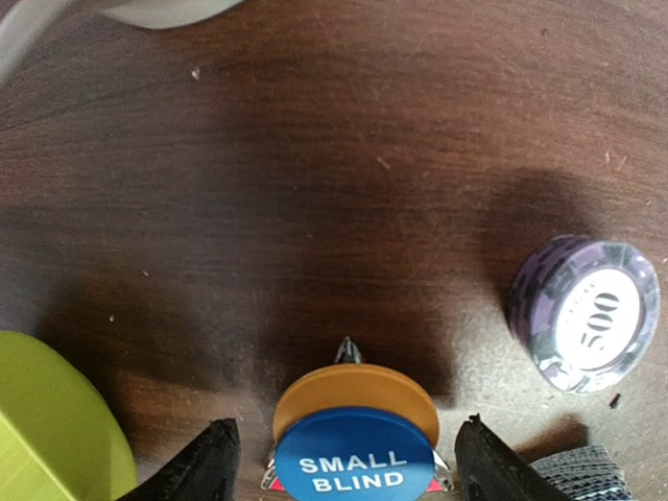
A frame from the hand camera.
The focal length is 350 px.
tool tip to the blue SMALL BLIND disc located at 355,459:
9 millimeters
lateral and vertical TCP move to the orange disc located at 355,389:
2 millimeters right / 21 millimeters up
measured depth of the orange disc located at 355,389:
85 millimeters
